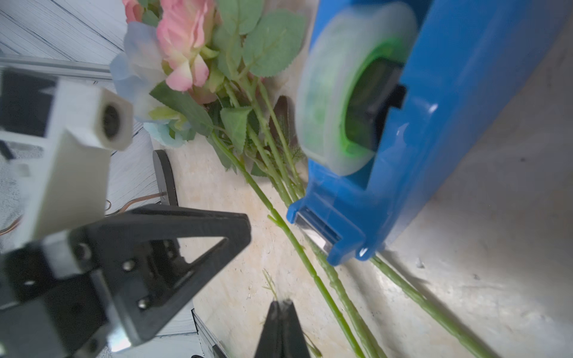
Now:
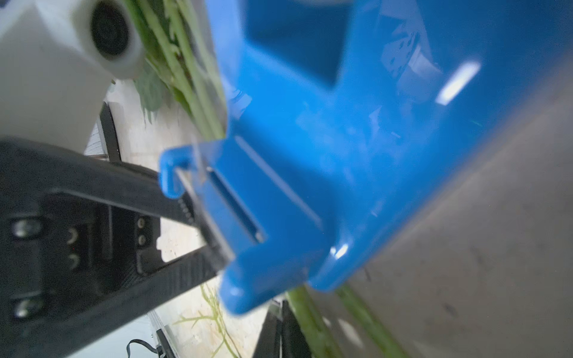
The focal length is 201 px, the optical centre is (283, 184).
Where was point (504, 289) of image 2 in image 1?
[504, 250]
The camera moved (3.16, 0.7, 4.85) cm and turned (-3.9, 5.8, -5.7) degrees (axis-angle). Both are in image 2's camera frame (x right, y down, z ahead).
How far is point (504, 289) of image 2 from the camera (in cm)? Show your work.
Match in image 1: (504, 250)
Lens distortion: small, but non-square pixels can throw off triangulation
Estimated depth ≈ 4.0 cm
